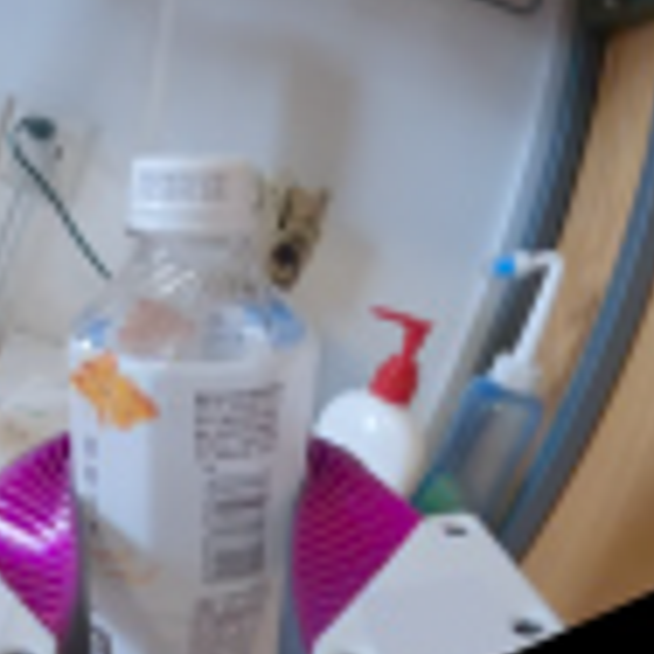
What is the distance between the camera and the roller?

This photo doesn't show any roller.

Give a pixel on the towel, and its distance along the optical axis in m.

I can't spot any towel.

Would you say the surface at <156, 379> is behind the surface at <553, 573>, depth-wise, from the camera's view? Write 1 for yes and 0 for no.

0

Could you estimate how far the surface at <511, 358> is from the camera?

Maybe 0.442 m.

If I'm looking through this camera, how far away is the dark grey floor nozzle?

No dark grey floor nozzle in view, so I can't say.

